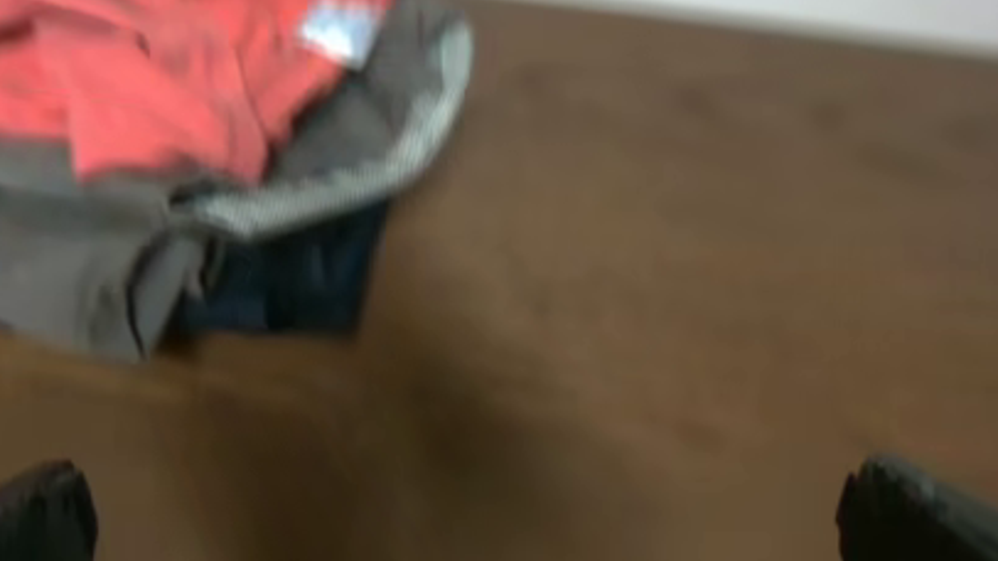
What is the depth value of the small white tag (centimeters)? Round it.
37 centimetres.

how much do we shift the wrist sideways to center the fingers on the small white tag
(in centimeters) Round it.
6 centimetres to the left.

